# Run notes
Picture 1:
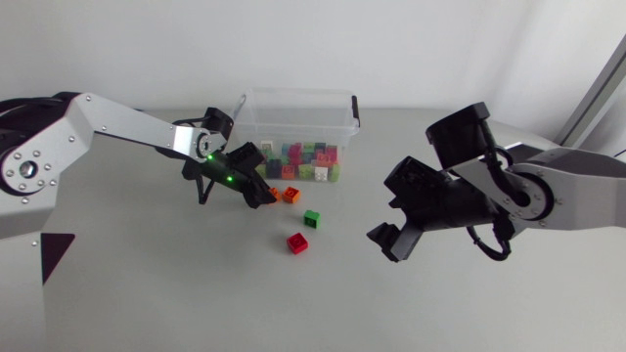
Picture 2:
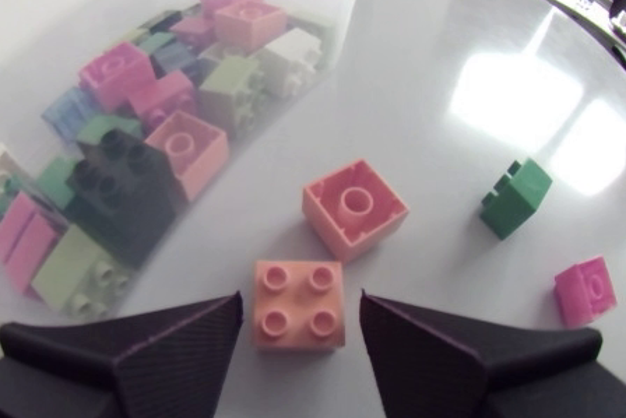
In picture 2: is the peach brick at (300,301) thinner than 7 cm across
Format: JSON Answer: {"result": true}
